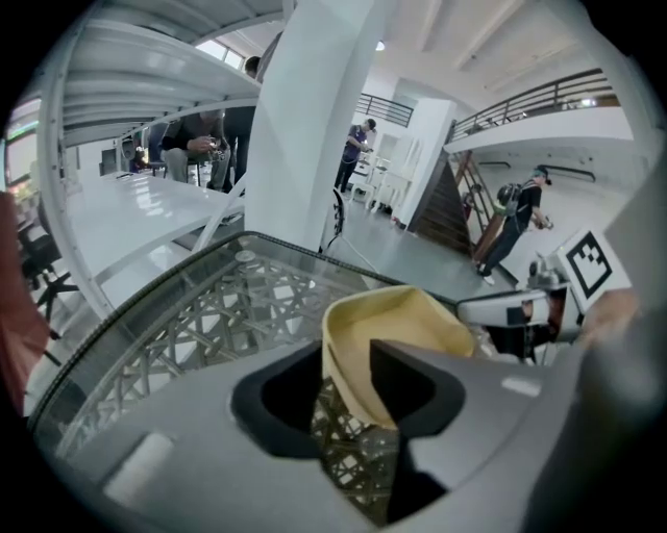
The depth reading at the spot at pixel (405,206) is 2.25 m.
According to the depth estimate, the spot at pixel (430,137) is 1.76 m from the camera.
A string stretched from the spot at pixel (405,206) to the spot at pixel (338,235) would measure 1.95 m.
